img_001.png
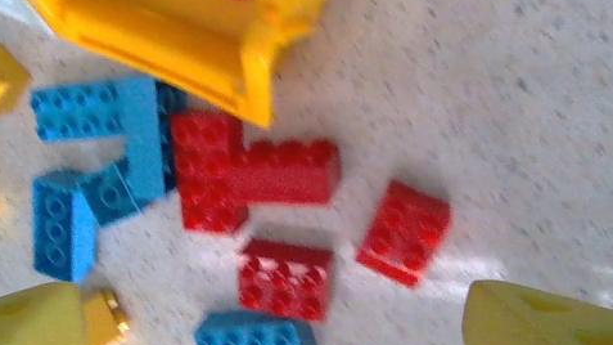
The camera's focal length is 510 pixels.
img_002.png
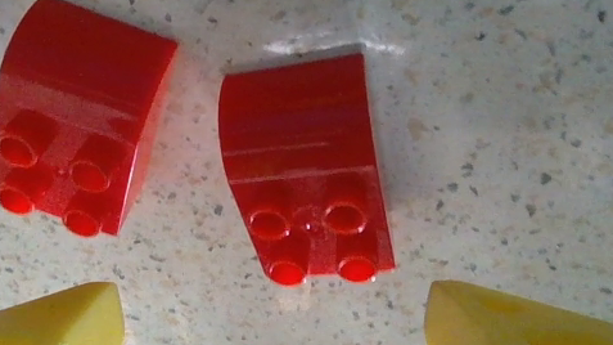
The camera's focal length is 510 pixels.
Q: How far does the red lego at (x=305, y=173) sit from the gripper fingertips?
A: 2.6 cm
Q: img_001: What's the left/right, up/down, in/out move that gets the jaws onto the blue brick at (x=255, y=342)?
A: left 0.8 cm, then down 15.6 cm, then forward 12.2 cm
